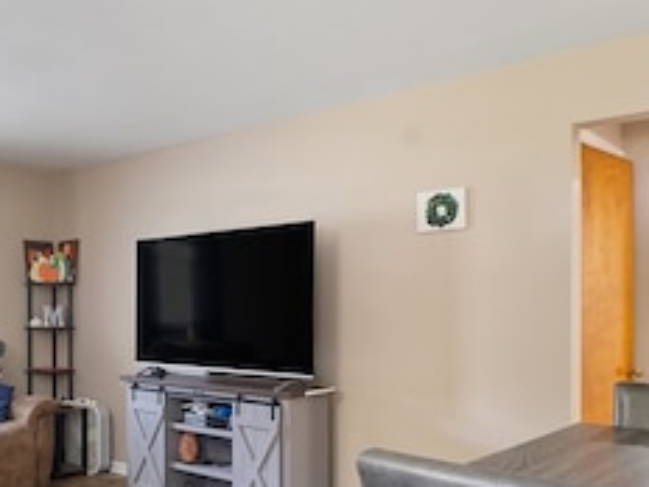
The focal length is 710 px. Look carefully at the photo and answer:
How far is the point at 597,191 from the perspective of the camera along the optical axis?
153 inches

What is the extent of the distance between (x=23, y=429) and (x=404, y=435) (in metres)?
2.35

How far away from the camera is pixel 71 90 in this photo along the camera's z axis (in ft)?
11.8

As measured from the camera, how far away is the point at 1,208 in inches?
207

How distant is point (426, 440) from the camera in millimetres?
3663

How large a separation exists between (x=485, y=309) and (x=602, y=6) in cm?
136

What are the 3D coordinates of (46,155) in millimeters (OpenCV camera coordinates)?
(-2095, -639, 5061)

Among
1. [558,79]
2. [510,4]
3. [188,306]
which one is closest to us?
[510,4]

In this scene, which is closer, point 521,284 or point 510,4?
point 510,4

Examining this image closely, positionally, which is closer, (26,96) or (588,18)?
(588,18)

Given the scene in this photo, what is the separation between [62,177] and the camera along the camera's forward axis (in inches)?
224

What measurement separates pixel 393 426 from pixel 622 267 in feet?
5.14

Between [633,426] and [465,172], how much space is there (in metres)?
1.71

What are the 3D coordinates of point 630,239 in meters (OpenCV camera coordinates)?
(1.68, 0.01, 4.39)

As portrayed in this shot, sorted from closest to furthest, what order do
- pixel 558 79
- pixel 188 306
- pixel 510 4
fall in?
pixel 510 4 < pixel 558 79 < pixel 188 306

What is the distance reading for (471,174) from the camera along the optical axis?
3655mm

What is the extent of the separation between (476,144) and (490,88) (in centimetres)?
27

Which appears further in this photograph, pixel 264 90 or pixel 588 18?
pixel 264 90

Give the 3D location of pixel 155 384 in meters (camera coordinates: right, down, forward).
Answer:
(-1.08, 0.90, 4.24)

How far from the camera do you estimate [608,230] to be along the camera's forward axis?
4017 mm

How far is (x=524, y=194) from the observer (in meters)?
3.50

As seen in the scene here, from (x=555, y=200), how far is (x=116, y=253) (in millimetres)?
3186

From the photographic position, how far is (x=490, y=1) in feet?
9.35
